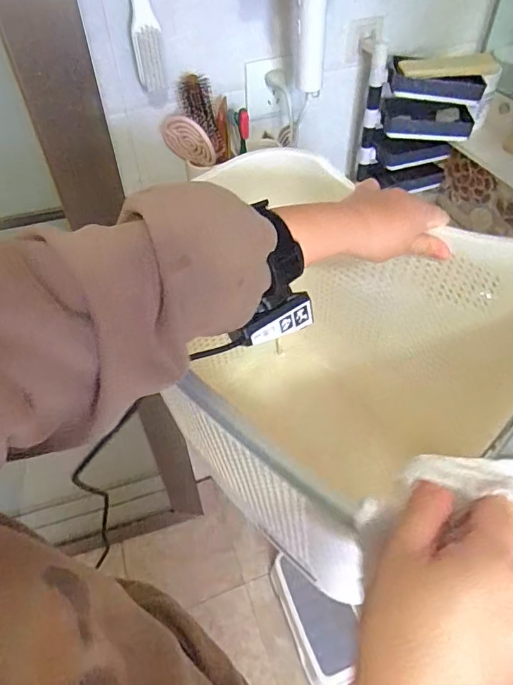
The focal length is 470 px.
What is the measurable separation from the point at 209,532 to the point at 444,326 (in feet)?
3.53

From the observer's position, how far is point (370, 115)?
63.4 centimetres

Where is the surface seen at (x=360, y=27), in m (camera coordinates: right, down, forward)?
(0.135, -0.408, 0.562)

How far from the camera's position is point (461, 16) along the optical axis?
57.2cm

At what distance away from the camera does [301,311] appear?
1.269ft

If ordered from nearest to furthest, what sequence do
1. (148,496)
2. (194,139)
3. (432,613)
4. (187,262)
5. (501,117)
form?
(432,613) < (187,262) < (194,139) < (501,117) < (148,496)

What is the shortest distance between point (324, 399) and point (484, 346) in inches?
12.09

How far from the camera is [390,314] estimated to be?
54.9cm

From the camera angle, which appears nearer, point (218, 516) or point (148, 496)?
point (148, 496)

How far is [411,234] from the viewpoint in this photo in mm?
404

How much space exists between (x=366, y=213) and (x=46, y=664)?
34.9cm

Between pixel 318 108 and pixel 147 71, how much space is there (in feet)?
0.95

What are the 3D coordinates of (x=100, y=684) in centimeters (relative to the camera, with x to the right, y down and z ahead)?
(-7.2, 15.2, 23.6)

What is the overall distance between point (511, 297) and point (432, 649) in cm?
30.1

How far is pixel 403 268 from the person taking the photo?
1.606 ft

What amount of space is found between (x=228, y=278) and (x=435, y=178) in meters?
0.57

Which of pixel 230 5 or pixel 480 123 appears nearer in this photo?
pixel 230 5

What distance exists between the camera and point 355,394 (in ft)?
2.28

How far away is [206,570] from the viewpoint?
1.35m

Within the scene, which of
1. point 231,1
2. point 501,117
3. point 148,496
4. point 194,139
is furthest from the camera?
point 148,496

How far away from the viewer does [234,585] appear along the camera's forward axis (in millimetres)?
1334

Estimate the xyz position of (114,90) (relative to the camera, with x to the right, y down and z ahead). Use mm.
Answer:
(-176, -312, 534)

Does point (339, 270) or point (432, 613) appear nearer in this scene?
point (432, 613)
